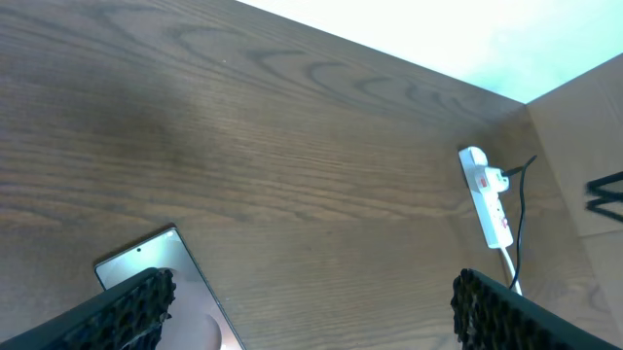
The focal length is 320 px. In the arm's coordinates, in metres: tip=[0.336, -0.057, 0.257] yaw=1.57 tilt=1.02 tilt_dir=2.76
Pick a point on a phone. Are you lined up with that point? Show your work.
Phone: at (198, 329)
Going straight down, the gripper lands at: (170, 314)
Gap right in the image ≈ 0.027 m
Gap up in the image ≈ -0.011 m
Image right, in the arm's axes = (cos(yaw), sin(yaw)) = (cos(1.57), sin(1.57)) = (0.001, 1.000)
Image up, in the arm's axes = (-sin(yaw), cos(yaw)) = (-1.000, 0.001)
Move = gap right × image right + gap up × image up = 0.027 × (0.001, 1.000) + (-0.011) × (-1.000, 0.001) = (0.011, 0.027) m
Goal = tip + move = (0.336, -0.057) + (0.011, 0.027) = (0.347, -0.030) m
Distance to move = √(0.011² + 0.027²) = 0.029 m
Lined up (within 0.02 m)? 0.029 ≥ 0.02, so no
